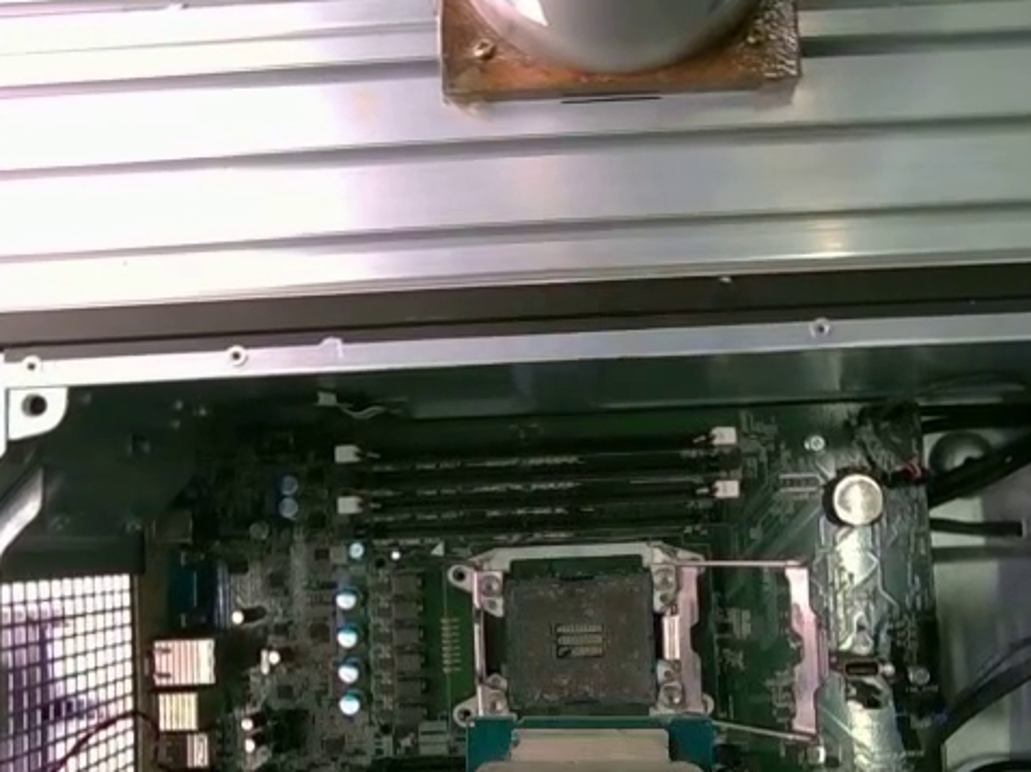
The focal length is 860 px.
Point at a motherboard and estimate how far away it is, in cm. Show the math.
Position in the image: (344, 617)
Opposite edges: (152, 650), (935, 653)
Size in pixels = √((935 - 152)² + (653 - 650)²) = 783 px
Physical size ≈ 30.2 cm
Distance = focal length · physical size / size in pixels = 860 · 30.2 / 783 = 33.2 cm
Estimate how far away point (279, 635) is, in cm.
34.4
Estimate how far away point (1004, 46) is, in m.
0.376
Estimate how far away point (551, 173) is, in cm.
37.6
